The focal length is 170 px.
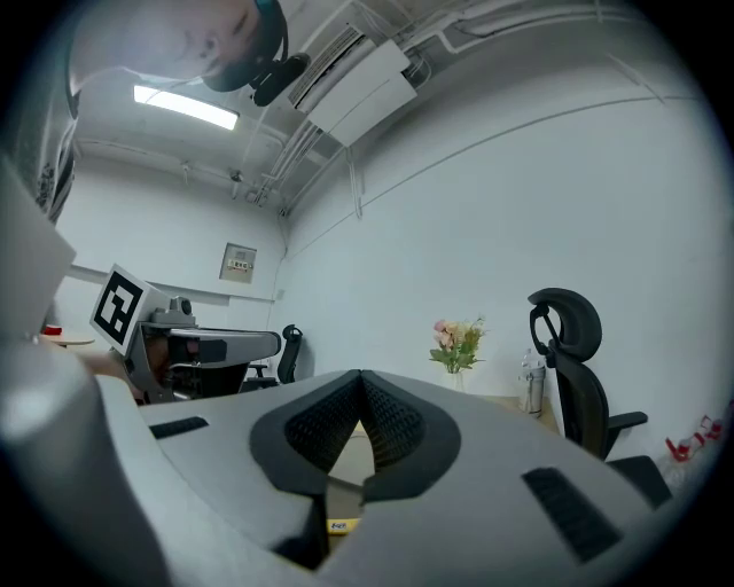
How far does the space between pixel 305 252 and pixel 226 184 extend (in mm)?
1819

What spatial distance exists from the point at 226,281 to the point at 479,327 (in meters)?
2.80

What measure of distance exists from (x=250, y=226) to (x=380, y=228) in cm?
229.0

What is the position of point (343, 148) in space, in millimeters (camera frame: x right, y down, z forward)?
(-242, -1625, 1687)

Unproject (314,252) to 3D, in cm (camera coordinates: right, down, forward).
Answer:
(-58.0, -40.6, 195.8)

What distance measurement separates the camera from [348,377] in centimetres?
9.6

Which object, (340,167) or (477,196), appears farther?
(340,167)

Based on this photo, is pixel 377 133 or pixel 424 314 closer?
pixel 424 314

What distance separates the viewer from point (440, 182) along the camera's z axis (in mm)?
957

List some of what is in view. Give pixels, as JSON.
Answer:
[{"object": "yellow knife", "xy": [338, 526]}]

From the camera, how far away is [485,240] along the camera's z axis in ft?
2.43

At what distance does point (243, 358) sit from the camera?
0.13 meters

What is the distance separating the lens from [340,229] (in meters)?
1.67

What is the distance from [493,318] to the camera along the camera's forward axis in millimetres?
676

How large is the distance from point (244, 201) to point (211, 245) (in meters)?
0.94

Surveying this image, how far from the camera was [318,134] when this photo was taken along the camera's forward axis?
1.55 metres

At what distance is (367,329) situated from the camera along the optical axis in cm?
121.5

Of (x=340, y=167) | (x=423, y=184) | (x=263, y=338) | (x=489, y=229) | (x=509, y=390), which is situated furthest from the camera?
(x=340, y=167)
